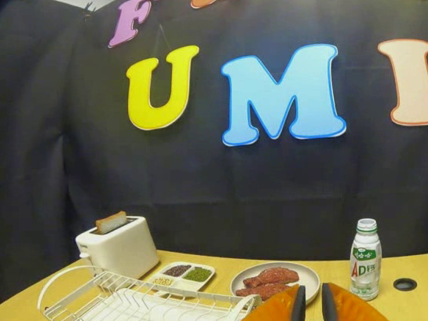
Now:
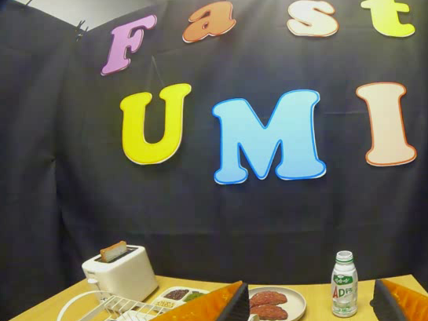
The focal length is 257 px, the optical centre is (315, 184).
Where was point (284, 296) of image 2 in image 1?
[296, 273]
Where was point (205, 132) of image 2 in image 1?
[213, 92]
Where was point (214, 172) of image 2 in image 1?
[223, 133]
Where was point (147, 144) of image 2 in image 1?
[152, 108]
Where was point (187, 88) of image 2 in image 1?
[195, 49]
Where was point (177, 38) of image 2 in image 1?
[185, 5]
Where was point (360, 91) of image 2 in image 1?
[381, 47]
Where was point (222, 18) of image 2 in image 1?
out of view
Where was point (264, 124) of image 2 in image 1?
[277, 80]
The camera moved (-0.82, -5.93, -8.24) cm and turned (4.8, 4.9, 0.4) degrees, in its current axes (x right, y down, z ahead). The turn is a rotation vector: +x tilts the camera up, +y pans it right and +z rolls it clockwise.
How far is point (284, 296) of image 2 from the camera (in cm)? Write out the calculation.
In image 1: (296, 273)
Lens distortion: too large to triangulate
Depth ~ 63.9 cm
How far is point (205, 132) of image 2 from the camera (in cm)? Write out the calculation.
In image 1: (213, 92)
Lens distortion: too large to triangulate
Depth ~ 73.3 cm
